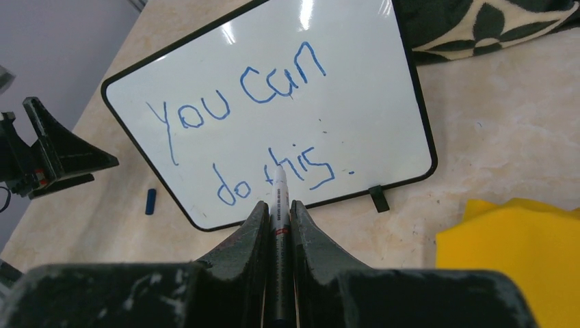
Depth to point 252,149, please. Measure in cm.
31.2
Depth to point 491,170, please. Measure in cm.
30.2
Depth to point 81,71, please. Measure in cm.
71.5
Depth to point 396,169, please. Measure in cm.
29.3
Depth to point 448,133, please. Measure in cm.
33.4
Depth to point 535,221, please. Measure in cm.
21.2
